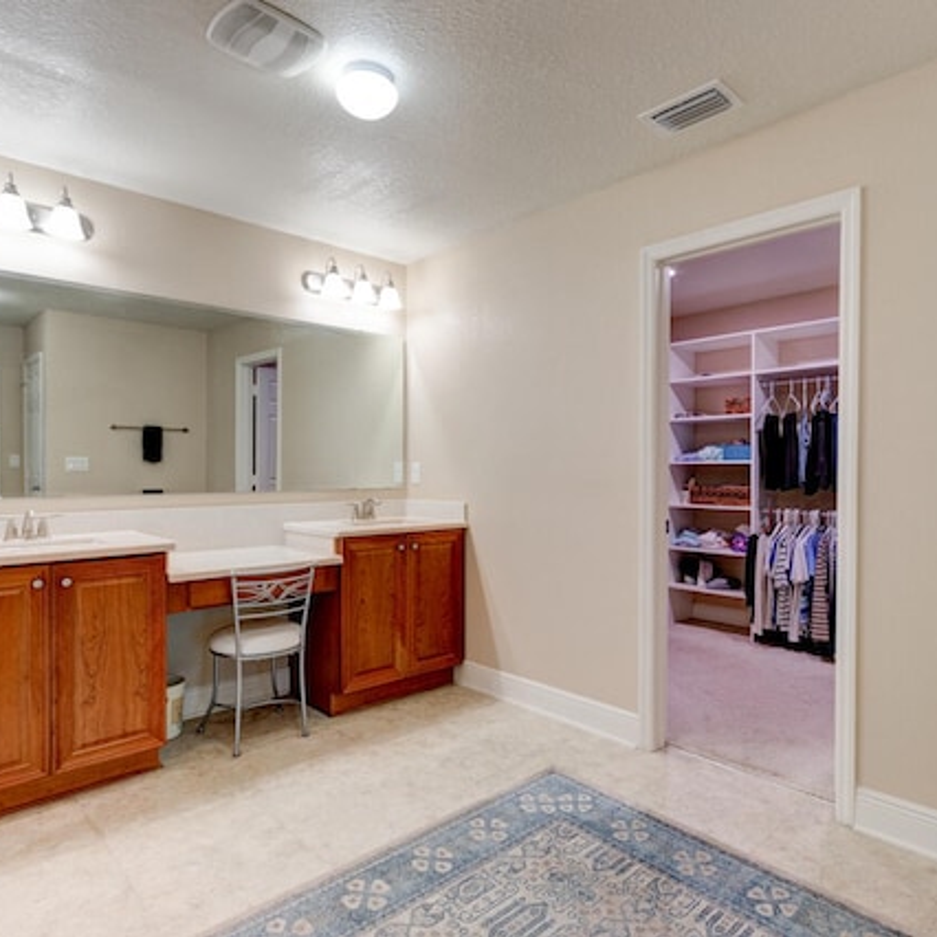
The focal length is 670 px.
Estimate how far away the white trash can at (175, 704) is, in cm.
288.3
